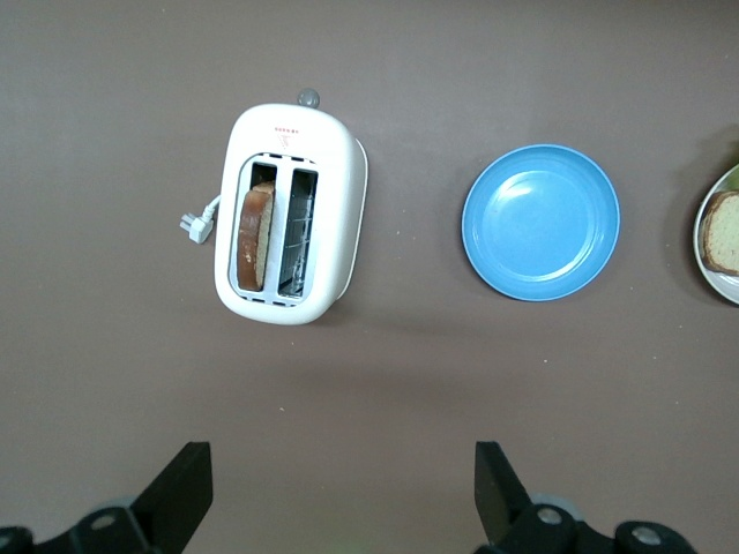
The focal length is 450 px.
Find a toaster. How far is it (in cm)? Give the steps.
Location: (296, 166)
Edge pixels: (276, 323), (304, 105)
Size in pixels = √((304 - 276)² + (323 - 105)²) = 220 px
True size ≈ 22.2 cm
Depth = focal length · true size / size in pixels = 450 · 22.2 / 220 = 45.4 cm
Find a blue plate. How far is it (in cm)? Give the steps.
Location: (539, 216)
Edge pixels: (462, 222), (619, 222)
Size in pixels = 619 - 462 = 157 px
True size ≈ 19.8 cm
Depth = focal length · true size / size in pixels = 450 · 19.8 / 157 = 56.8 cm
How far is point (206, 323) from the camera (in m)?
0.642
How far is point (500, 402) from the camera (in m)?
0.633
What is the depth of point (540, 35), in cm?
55.8
